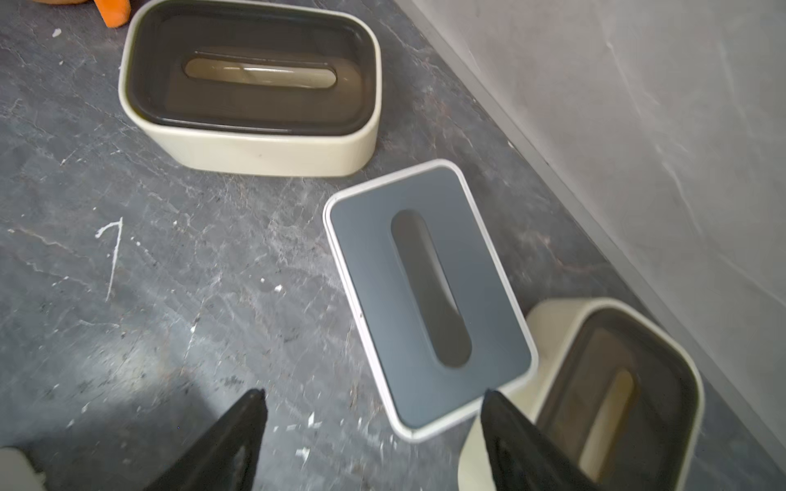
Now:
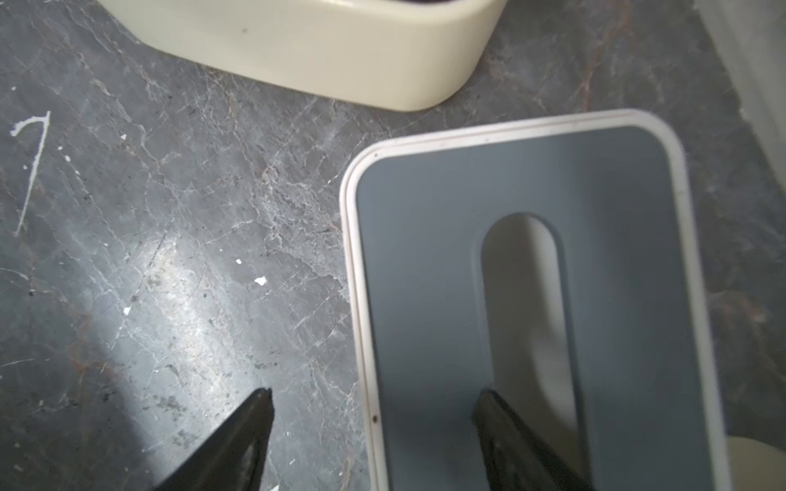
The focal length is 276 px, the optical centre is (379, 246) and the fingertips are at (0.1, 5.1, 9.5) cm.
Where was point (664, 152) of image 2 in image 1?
[456, 175]
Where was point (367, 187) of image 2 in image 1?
[335, 215]
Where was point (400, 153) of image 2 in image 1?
[347, 196]
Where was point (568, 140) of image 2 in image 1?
[417, 177]
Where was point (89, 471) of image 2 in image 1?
[181, 446]
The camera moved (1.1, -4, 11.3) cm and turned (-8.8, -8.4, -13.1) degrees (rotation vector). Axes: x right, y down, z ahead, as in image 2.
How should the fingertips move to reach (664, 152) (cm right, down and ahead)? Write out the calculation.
Match in image 1: (456, 175)
Lens distortion: small
Corrected for the turn = (456, 175) rotated by (8.8, 8.4, 13.1) degrees = (528, 149)
Shift in x = 528 - 664 = -136 px
Pixels from centre = 528 - 379 = 149 px
Depth = (focal length · move right - pixels from centre · move ahead) / shift = (276 · 1.1 - 149 · 11.3) / (-136) = (303.6 - 1683.7) / (-136) = -1380.1 / (-136) = 10.1 cm
Right of the camera ≈ 10.5 cm
Down from the camera ≈ -3.2 cm
From the fingertips = (right, down, depth) - fingertips = (10.5, -3.2, 10.1) - (0.1, 5.1, 9.5) = (10.4, -8.3, 0.6) cm
If I closed now, would that point be between the fingertips? no
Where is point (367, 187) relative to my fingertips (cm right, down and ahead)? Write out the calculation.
Match in image 1: (335, 215)
Lens distortion: small, but non-square pixels can throw off triangulation
Estimated depth ≈ 9.7 cm
Right of the camera ≈ -0.4 cm
Down from the camera ≈ -1.9 cm
From the fingertips = (right, down, depth) - fingertips = (-0.4, -1.9, 9.7) - (0.1, 5.1, 9.5) = (-0.5, -7.0, 0.2) cm
If I closed now, would that point be between the fingertips? no
